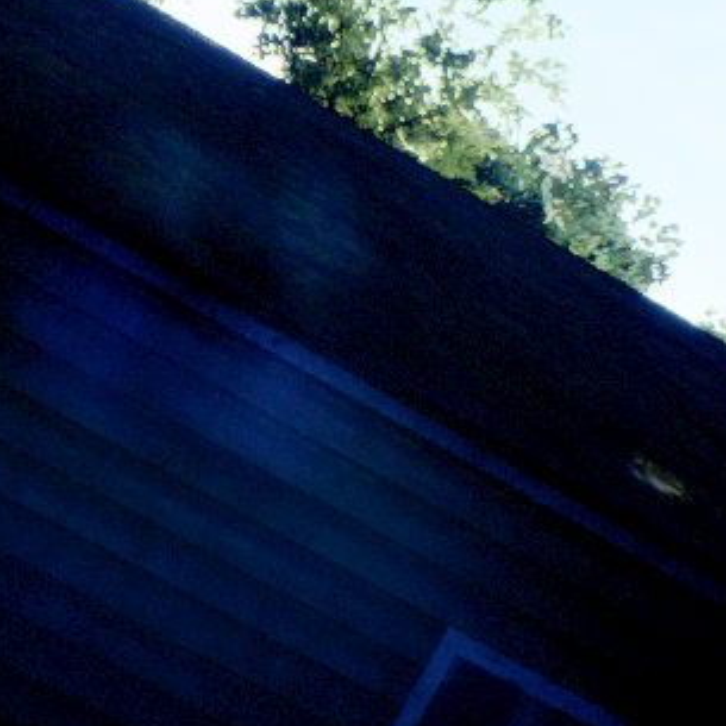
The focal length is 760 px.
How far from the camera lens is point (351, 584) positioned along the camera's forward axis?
3869 mm

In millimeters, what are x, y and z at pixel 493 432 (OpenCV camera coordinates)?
(376, 199, 2489)

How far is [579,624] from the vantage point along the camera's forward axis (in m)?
4.19

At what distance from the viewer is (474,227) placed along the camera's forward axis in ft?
21.9

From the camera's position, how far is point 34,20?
379 centimetres

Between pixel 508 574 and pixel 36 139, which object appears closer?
pixel 36 139

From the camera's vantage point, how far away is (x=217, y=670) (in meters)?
3.77

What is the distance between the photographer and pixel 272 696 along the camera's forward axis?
385 cm

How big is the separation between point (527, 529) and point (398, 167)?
4.35 meters

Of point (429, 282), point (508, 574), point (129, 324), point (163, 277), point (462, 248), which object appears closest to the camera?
point (163, 277)

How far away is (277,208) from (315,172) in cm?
140

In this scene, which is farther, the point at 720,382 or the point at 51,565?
the point at 720,382

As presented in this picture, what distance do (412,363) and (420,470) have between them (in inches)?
54.4

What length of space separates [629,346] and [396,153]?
154 inches

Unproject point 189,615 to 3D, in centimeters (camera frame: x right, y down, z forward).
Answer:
(-85, 119, 370)

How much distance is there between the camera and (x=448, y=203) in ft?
23.4

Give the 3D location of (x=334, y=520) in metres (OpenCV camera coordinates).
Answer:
(-0.17, 0.74, 3.80)

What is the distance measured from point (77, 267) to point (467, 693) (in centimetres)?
709

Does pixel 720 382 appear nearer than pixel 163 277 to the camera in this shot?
No

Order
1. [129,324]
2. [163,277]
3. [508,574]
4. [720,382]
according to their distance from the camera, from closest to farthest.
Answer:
[163,277] < [129,324] < [508,574] < [720,382]

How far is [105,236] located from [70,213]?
13cm

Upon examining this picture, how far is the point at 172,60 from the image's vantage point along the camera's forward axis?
5.32 metres

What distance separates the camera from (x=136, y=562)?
142 inches
